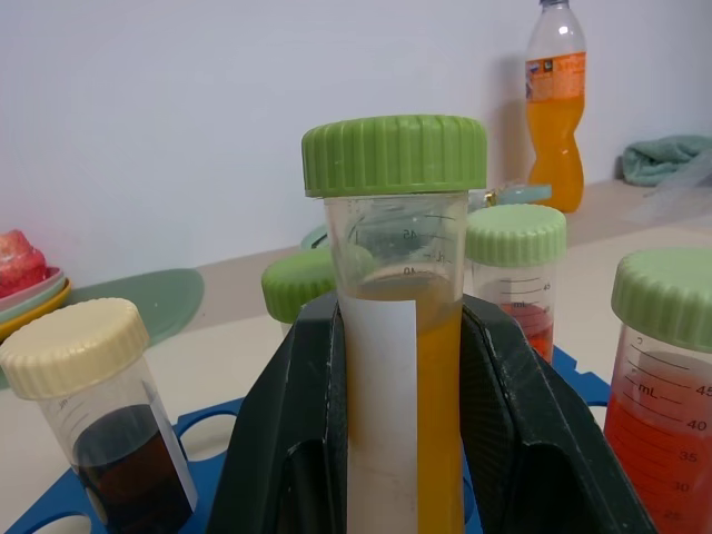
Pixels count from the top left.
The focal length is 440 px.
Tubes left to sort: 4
(1) What's the depth to the spot at (398, 335)? Tell me briefly.
Solution: The camera is 7.7 centimetres from the spot at (398, 335).
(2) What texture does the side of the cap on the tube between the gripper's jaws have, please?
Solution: Vertical ridges
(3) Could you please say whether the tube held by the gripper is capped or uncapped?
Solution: Capped
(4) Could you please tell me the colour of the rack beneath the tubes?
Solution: Blue
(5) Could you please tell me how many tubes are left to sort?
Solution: 4 tubes
